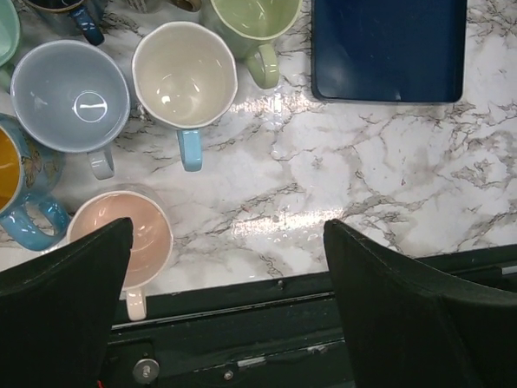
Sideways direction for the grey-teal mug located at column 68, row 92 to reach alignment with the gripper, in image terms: right.
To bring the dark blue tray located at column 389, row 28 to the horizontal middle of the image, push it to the left.
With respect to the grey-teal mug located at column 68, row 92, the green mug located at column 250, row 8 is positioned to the right in the frame.
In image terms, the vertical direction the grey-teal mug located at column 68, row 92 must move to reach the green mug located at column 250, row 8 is up.
